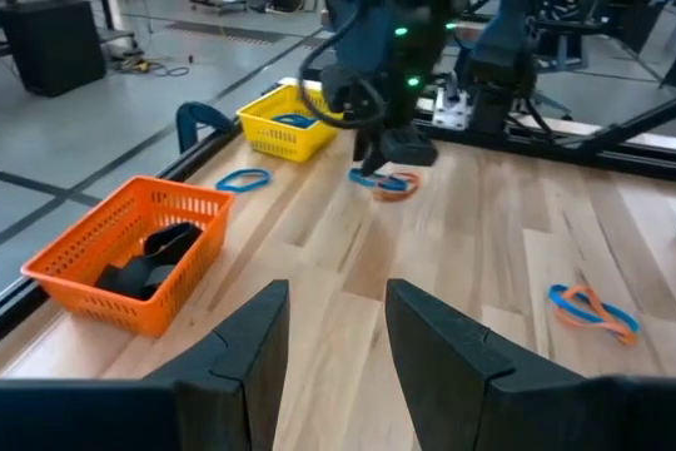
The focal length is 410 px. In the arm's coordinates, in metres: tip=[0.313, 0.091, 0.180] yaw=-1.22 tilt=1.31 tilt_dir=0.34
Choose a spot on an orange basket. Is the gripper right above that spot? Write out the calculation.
Orange basket: pixel (150, 204)
Spot straight below the gripper: below the picture
Offset right in the picture ≈ -0.169 m
Offset up in the picture ≈ 0.280 m
Picture right, in the arm's axes = (cos(yaw), sin(yaw)) = (cos(-1.22), sin(-1.22)) = (0.344, -0.939)
Picture up, in the arm's axes = (-sin(yaw), cos(yaw)) = (0.939, 0.344)
Move = offset right × picture right + offset up × picture up = -0.169 × (0.344, -0.939) + 0.280 × (0.939, 0.344) = (0.205, 0.255) m
Target = tip + move = (0.313, 0.091) + (0.205, 0.255) = (0.518, 0.346) m
Length of the move = √(0.205² + 0.255²) = 0.327 m
Lined up (within 0.02 m)? 0.327 ≥ 0.02, so no
